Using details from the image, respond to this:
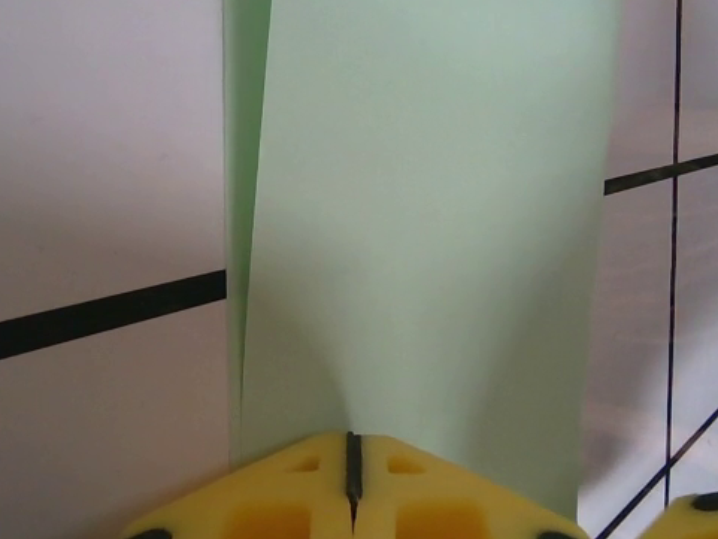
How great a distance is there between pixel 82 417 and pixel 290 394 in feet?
0.099

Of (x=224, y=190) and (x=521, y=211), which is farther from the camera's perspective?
(x=521, y=211)

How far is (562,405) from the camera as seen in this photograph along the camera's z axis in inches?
5.82

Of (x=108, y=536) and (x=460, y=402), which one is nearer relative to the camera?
(x=108, y=536)

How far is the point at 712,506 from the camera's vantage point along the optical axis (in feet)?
0.382

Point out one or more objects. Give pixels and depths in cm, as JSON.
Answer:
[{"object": "sheet", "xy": [423, 185], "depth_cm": 10.4}]

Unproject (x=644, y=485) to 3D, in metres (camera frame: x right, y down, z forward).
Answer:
(0.091, 0.069, 0.191)

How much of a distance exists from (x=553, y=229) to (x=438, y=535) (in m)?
0.083

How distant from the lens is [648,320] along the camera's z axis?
7.07 inches

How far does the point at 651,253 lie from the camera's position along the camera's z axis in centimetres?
17.6

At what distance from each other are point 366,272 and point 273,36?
39 millimetres

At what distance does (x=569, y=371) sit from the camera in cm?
14.9

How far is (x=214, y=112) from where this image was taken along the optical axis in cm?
7.5

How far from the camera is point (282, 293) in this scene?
86mm

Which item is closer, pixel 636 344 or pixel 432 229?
pixel 432 229

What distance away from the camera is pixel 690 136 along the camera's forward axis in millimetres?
188

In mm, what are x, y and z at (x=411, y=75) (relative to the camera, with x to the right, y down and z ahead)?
(9, -33, 99)

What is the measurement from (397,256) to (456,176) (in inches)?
0.81
